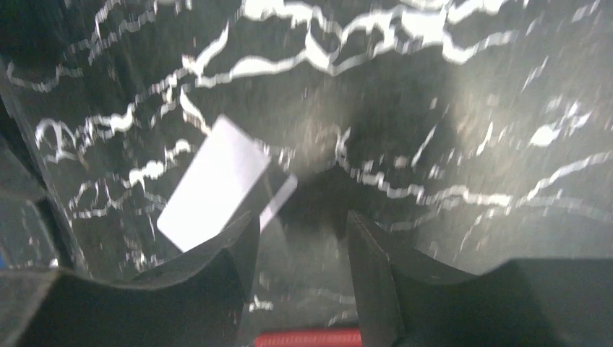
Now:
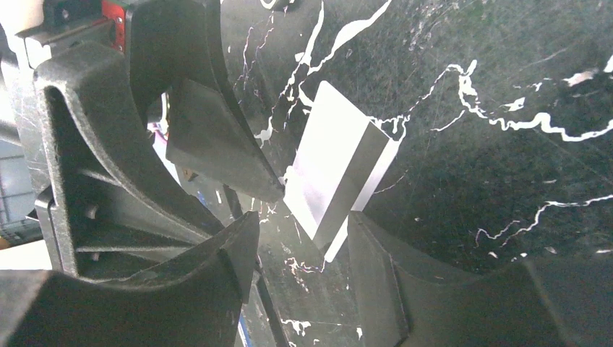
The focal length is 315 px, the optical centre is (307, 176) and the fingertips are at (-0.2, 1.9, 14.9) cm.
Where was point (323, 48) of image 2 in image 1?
[220, 67]
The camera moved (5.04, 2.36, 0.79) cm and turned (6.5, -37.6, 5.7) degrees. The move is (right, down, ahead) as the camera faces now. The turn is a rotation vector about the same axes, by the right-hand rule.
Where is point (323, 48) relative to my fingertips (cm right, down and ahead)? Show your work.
Same point in image 1: (220, 67)
Lens distortion: small
With the camera's turn undone = (220, 67) rotated by (-6.5, 37.6, -5.7) degrees = (425, 103)
Disparity in x = 425 - 323 = 102 px
Pixels from centre = 425 - 307 = 118 px
Depth = (focal length · move right - pixels from centre · move ahead) / disparity = (315 · 5.04 - 118 · 0.79) / 102 = (1587.6 - 93.22) / 102 = 1494.38 / 102 = 14.7 cm
Right of the camera = (x - centre x) · depth / focal length = (323 - 307) · 14.7 / 315 = 0.7 cm
Down from the camera = (y - centre y) · depth / focal length = (48 - 176) · 14.7 / 315 = -6.0 cm
Offset = (right, down, depth) - fingertips = (0.7, -6.0, 14.7) - (-0.2, 1.9, 14.9) = (0.9, -7.9, -0.2) cm
If I closed now, would that point be between the fingertips? no
